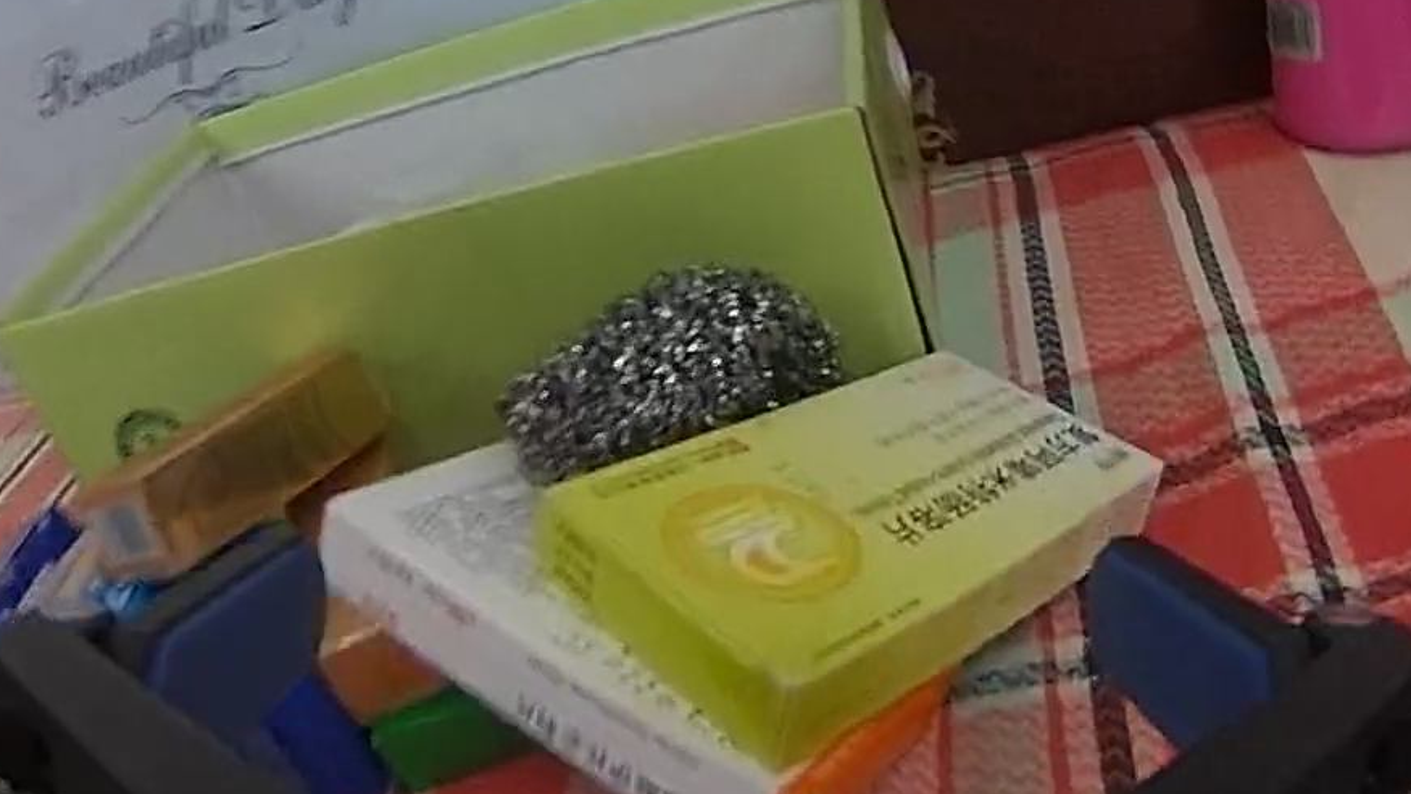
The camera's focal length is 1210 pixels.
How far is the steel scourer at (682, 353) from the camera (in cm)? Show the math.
Physical size ≈ 7.4 cm
Edge pixels: (500, 416), (814, 308)
Size in pixels = √((814 - 500)² + (416 - 308)²) = 332 px
Depth = focal length × physical size / size in pixels = 1210 × 7.4 / 332 = 27.0 cm
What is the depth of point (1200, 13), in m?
0.400
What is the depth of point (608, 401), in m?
0.245
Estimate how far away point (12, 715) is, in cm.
7.4
